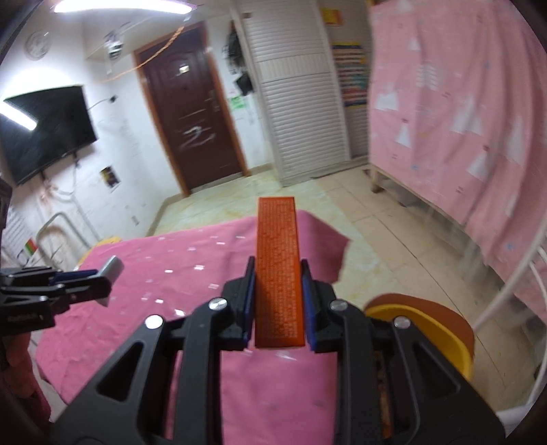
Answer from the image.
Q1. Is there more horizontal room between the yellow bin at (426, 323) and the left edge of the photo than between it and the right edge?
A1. yes

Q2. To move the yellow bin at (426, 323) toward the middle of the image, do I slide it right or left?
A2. left

